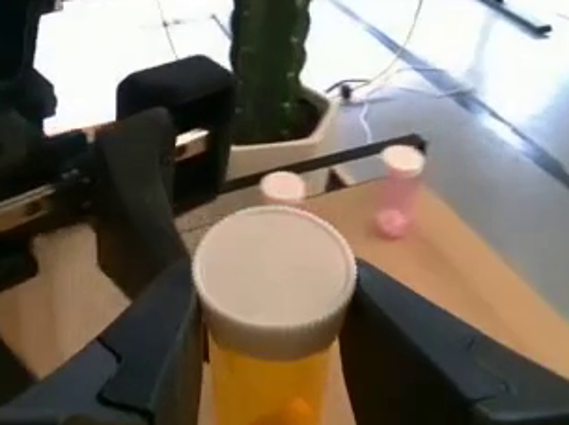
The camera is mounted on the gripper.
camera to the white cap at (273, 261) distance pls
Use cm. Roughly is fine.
It's about 10 centimeters away.
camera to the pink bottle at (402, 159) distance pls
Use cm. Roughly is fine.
It's about 38 centimeters away.
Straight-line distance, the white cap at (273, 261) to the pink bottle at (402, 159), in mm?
About 309 millimeters, straight-line.
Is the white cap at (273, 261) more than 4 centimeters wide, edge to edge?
No.
